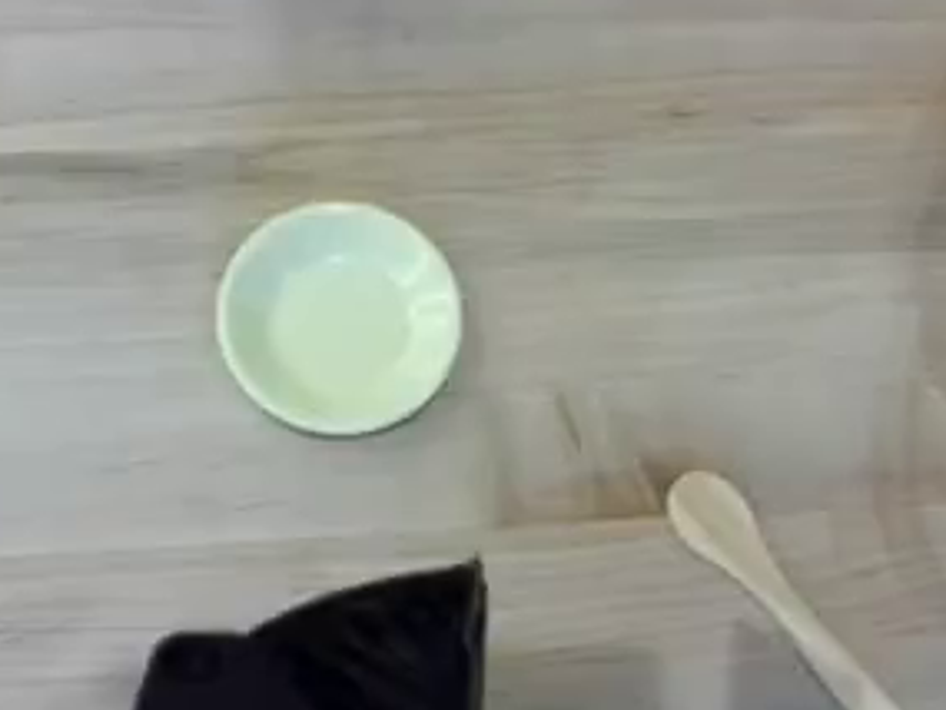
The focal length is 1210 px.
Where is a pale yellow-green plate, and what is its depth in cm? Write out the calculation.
Pixel: (343, 303)
Opposite edges: (220, 318), (459, 318)
Size in the image = 459 − 220 = 239 px
Real size ≈ 7.8 cm
Distance = focal length × real size ÷ size in the image = 1210 × 7.8 ÷ 239 = 39.5 cm
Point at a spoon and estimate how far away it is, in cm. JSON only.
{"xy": [705, 502], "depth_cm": 40.4}
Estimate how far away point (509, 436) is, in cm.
40.7
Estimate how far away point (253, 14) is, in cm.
42.6
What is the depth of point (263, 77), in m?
0.422
